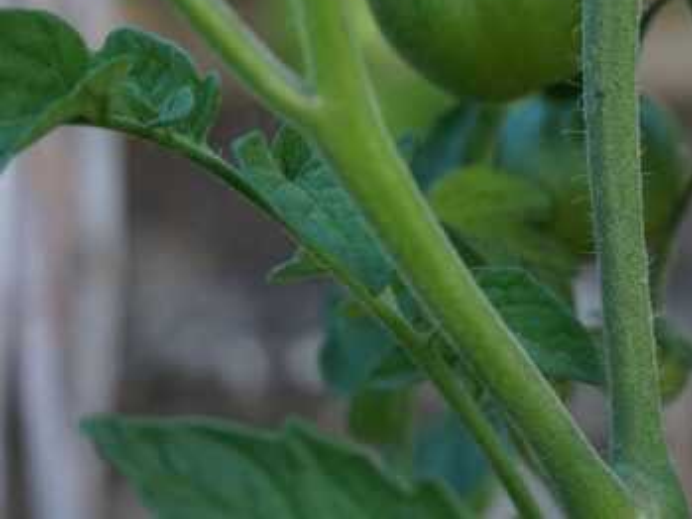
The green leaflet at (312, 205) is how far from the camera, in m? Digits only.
0.446
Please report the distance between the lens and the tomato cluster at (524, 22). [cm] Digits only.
50.3
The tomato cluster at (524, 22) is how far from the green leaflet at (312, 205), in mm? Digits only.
69
